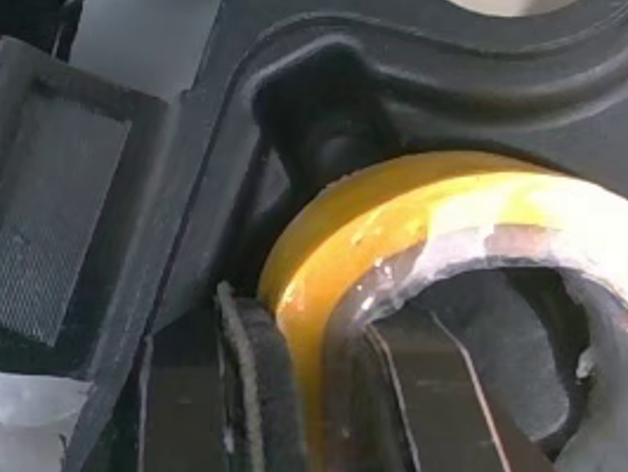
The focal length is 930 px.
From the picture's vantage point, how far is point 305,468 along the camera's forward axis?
70mm

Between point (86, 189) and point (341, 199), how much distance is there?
3.0 cm

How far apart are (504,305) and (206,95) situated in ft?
0.14

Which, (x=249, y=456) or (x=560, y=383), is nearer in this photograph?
(x=249, y=456)

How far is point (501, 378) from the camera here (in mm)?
106

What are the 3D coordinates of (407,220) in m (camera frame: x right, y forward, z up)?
(0.009, 0.088, 0.001)

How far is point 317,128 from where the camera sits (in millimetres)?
111

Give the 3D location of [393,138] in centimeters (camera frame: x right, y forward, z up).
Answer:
(0.9, 10.9, 1.1)

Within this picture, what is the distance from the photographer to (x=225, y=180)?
4.29 inches

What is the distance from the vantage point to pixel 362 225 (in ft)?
0.29

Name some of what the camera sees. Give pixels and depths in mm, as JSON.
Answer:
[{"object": "yellow tape roll", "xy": [513, 187], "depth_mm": 90}]

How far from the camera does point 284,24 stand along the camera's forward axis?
10.7 cm

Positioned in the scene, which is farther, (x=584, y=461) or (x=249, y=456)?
(x=584, y=461)

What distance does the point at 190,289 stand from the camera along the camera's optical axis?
0.11 metres

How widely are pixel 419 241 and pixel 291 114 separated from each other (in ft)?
0.10

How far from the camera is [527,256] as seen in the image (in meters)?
0.09

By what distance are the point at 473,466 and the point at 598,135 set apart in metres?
0.05
